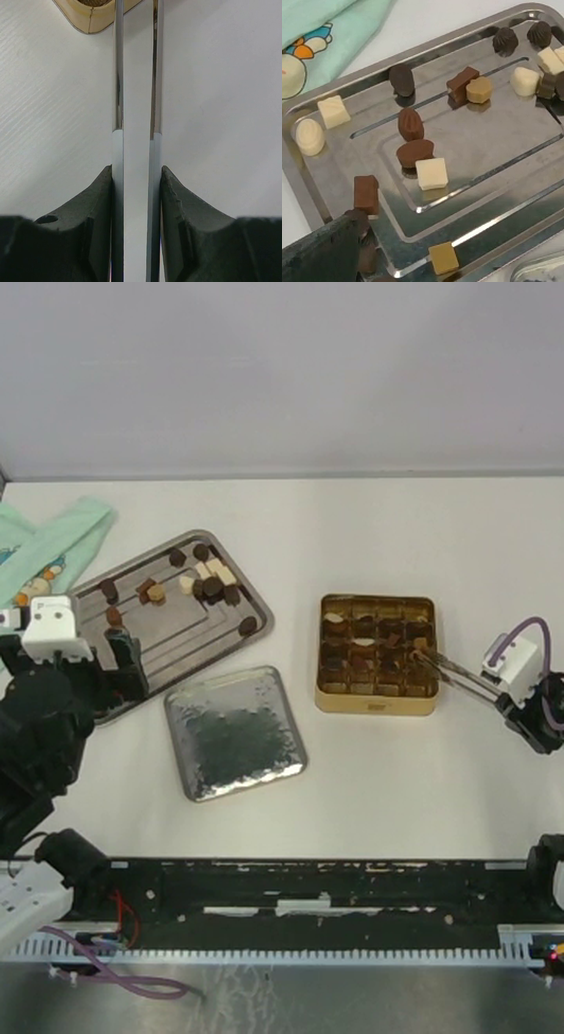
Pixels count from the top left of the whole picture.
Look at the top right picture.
**Question:** Estimate how far from the lens the steel tray located at 517,176 is.
**Answer:** 17.2 inches

**Question:** What's the spatial distance between the steel tray located at 517,176 and the spot at 356,88?
**Answer:** 7.7 inches

**Question:** Could you estimate how far the spot at 353,4 is from the camera?
**Answer:** 21.0 inches

**Question:** Looking at this photo, what's the depth of the spot at 356,88?
**Answer:** 19.9 inches

**Question:** Camera distance of the spot at 378,226?
**Answer:** 16.7 inches

**Question:** How far into the scene is the spot at 335,146, counting from the camera?
**Answer:** 18.6 inches

**Question:** Looking at this photo, what's the depth of the spot at 464,116?
**Answer:** 18.9 inches

**Question:** Can you tell how far the spot at 332,209 is from the camera?
**Answer:** 17.2 inches

